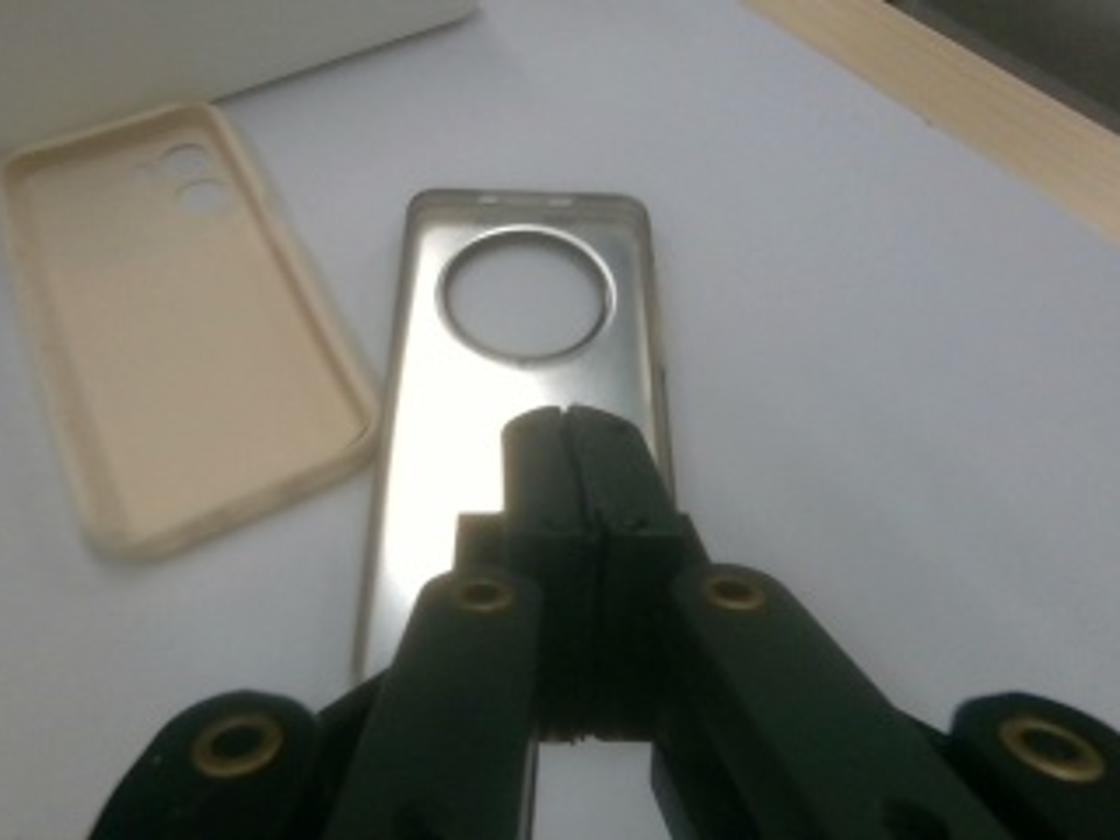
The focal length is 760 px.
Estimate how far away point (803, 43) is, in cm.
32.6
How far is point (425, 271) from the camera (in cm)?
25.0
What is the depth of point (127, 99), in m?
0.270
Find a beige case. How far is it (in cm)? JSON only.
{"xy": [204, 379], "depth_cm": 22.4}
